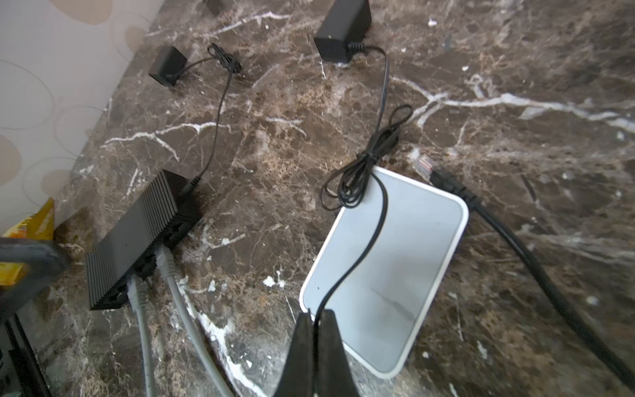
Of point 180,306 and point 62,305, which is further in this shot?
point 62,305

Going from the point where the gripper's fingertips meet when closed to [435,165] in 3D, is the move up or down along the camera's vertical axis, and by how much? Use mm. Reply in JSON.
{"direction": "up", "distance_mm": 70}

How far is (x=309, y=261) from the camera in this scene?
176mm

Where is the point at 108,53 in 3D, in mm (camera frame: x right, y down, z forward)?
(-447, -287, 475)

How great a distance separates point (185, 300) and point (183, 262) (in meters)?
0.035

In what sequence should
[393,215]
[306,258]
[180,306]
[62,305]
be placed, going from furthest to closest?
[62,305] → [180,306] → [306,258] → [393,215]

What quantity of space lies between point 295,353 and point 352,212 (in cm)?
9.5

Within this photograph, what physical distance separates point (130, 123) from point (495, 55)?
1.633 feet

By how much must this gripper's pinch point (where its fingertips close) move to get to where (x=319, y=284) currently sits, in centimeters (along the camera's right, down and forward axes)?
(0.2, 0.4, 5.3)

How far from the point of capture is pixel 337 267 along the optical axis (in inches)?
5.73

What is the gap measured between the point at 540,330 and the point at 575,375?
1.9cm

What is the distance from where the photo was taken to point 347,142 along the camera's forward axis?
0.194 metres

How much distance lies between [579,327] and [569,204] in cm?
6.0

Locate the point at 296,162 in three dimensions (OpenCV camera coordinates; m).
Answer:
(-0.020, -0.030, 0.210)

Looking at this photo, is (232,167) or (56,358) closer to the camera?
(232,167)

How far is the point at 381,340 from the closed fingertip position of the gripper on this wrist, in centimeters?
5.4

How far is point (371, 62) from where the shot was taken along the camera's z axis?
21.0 centimetres

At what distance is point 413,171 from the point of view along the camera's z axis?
165 mm

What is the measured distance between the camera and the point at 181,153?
291mm

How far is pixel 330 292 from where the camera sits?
0.139 m

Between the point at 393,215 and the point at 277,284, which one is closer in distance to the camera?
the point at 393,215

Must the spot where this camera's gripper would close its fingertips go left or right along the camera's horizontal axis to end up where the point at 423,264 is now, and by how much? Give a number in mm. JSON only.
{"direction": "right", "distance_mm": 61}

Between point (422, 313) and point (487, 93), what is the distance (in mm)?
150

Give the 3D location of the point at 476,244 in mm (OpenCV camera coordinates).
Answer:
(98, 28, 137)

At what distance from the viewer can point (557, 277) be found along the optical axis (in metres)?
0.119

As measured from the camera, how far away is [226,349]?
18.3cm

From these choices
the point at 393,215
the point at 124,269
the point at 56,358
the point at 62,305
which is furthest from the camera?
the point at 62,305
